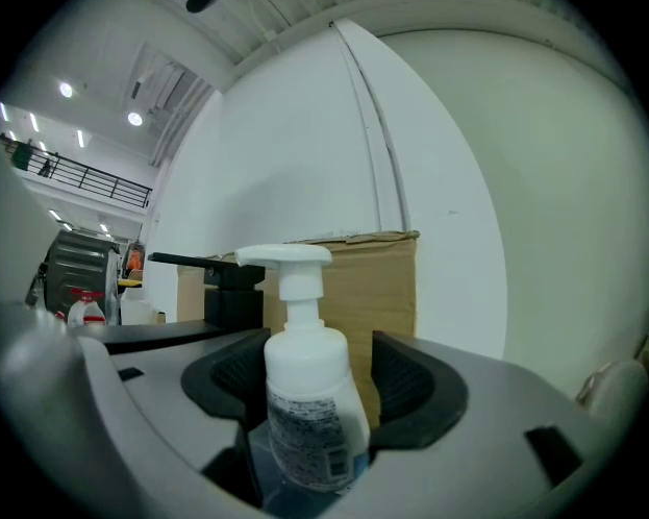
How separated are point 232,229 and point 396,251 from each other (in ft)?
1.093

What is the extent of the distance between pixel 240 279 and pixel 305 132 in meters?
0.313

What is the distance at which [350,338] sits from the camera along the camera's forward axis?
135mm

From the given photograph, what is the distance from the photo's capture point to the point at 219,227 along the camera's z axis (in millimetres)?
353

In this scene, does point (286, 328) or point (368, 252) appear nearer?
point (286, 328)

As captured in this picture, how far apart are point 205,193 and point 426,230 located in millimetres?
649

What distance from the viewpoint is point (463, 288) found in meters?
0.109

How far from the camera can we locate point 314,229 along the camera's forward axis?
216 mm

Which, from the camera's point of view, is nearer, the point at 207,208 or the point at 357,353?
the point at 357,353

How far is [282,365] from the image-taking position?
65mm

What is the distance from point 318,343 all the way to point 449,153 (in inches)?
8.35

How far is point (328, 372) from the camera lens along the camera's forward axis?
0.066 meters

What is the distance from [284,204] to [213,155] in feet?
2.015

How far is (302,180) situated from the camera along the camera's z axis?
9.60 inches

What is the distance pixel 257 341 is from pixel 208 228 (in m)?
0.448

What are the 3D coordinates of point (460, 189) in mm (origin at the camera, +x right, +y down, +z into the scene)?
(133, -67, 117)

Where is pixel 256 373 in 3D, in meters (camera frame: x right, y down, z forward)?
(-0.035, 0.061, 0.069)

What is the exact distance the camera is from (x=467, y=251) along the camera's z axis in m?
0.111

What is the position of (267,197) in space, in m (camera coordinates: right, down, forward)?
(-0.110, -0.119, 0.280)

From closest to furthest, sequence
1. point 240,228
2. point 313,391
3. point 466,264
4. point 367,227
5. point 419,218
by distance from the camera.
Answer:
point 313,391 → point 466,264 → point 419,218 → point 367,227 → point 240,228

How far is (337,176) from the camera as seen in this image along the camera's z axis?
212mm

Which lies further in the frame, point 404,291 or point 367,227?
point 367,227

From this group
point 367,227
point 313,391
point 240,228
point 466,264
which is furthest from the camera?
point 240,228
